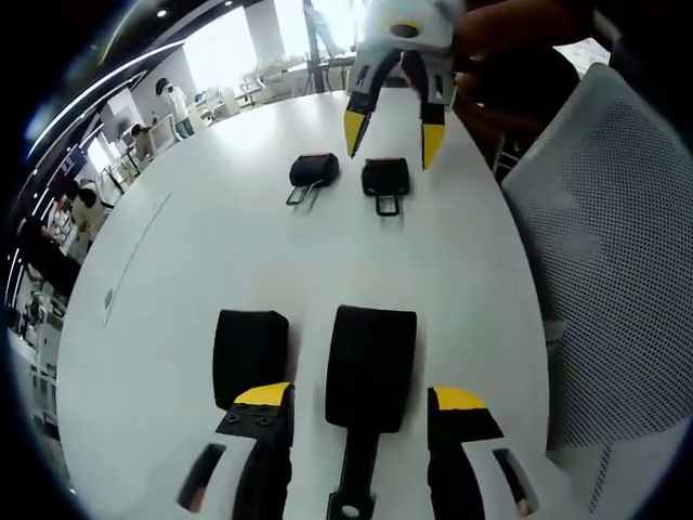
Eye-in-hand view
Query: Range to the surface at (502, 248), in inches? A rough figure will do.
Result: 7 in
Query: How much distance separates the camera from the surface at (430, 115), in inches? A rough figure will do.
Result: 7 in
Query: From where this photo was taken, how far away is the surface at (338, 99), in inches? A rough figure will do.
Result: 17 in
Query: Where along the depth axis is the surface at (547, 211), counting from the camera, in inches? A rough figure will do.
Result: 6 in
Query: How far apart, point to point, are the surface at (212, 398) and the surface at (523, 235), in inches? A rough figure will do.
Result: 13 in
